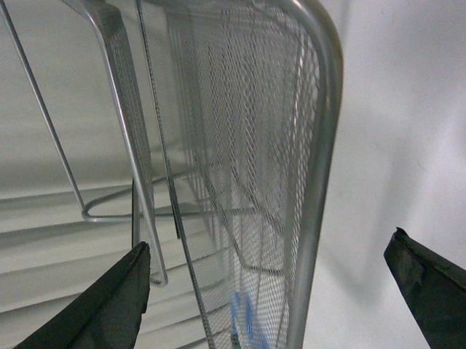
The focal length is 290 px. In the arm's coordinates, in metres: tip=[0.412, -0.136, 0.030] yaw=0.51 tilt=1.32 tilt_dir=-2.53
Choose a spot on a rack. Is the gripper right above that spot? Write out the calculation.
Rack: at (314, 145)
Where the gripper would land: (296, 235)
Error right in the picture ~ -0.003 m
Error up in the picture ~ 0.035 m
Picture right, in the arm's axes = (cos(yaw), sin(yaw)) = (cos(0.51), sin(0.51)) = (0.873, 0.488)
Picture up, in the arm's axes = (-sin(yaw), cos(yaw)) = (-0.488, 0.873)
Move = error right * picture right + error up * picture up = -0.003 * (0.873, 0.488) + 0.035 * (-0.488, 0.873) = (-0.020, 0.029) m
Goal = tip + move = (0.412, -0.136) + (-0.020, 0.029) = (0.392, -0.107) m
Length of the move = sqrt((-0.020)**2 + 0.029**2) = 0.035 m
Lined up (within 0.02 m)? 0.035 >= 0.02, so no
